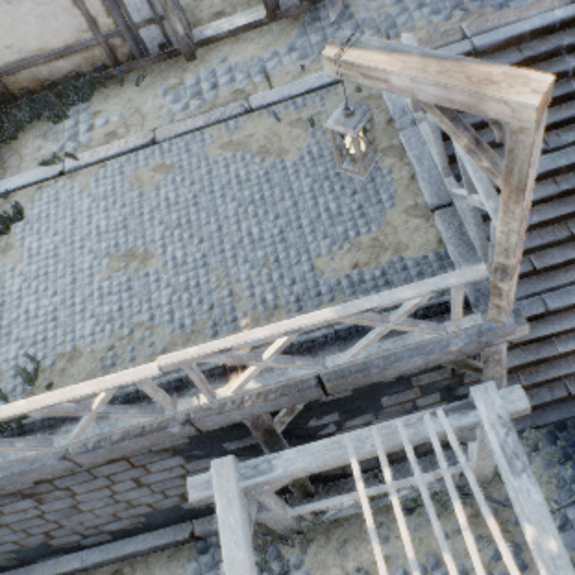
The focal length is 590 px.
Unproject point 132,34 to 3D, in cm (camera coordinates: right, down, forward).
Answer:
(-235, -384, 908)

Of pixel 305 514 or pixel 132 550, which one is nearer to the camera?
pixel 305 514

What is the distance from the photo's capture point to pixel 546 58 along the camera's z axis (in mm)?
8058

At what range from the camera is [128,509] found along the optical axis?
8.05m

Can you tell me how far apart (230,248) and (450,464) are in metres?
4.27

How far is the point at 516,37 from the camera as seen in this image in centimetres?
800

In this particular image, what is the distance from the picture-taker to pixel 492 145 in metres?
8.18

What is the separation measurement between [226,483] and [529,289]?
16.4 ft

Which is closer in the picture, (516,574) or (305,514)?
(516,574)

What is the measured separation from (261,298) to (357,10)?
5.05m

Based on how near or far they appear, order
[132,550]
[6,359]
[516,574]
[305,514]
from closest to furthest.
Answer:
1. [516,574]
2. [6,359]
3. [305,514]
4. [132,550]

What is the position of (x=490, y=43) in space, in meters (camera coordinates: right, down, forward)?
(2.75, -3.29, 7.99)

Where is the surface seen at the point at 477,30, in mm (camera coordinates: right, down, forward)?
(2608, -3506, 8101)

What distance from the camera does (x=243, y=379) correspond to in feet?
19.2

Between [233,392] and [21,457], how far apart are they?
239 centimetres

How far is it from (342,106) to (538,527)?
398 centimetres

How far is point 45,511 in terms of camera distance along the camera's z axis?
7.72 m

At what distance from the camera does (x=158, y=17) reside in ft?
29.3

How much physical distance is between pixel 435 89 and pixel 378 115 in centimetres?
418

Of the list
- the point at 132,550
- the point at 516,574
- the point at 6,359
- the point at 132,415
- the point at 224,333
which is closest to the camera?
the point at 516,574

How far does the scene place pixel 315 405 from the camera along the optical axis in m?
6.88

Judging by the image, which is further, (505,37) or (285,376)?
(505,37)

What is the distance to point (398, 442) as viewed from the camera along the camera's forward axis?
588 cm
